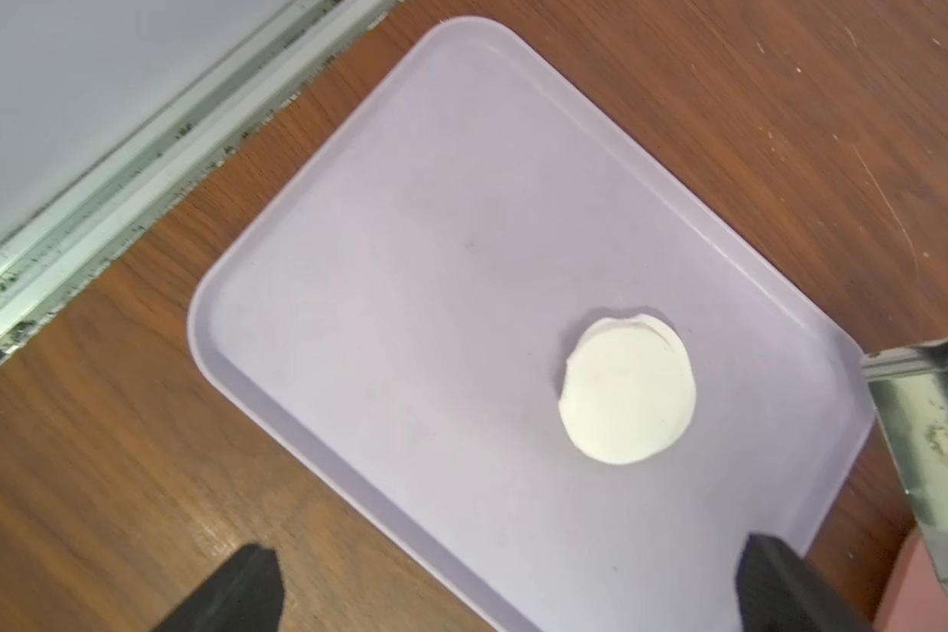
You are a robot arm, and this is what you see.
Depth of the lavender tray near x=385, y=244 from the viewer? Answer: 27.0 cm
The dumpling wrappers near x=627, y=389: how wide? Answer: 7.6 cm
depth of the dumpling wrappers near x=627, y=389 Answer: 27.1 cm
